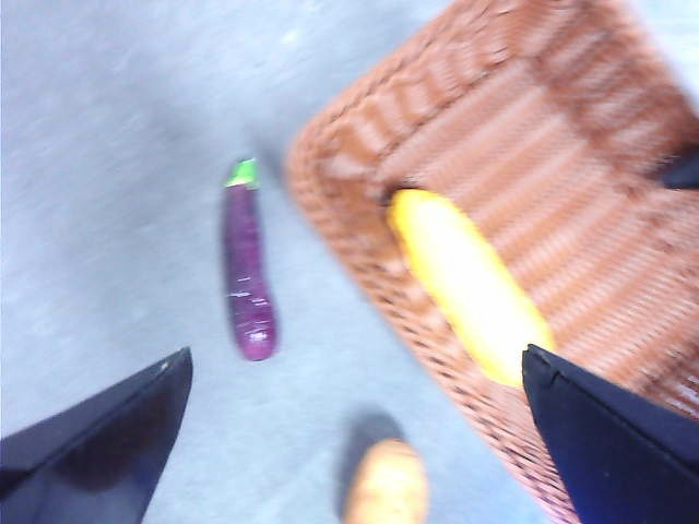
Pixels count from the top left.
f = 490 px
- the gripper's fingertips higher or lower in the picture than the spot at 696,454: higher
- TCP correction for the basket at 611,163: right by 190 mm; up by 11 mm
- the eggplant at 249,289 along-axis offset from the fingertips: 239 mm
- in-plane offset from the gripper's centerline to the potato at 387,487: right by 21 mm; down by 205 mm
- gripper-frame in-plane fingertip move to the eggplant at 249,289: left by 84 mm; down by 83 mm
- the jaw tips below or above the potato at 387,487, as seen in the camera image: above
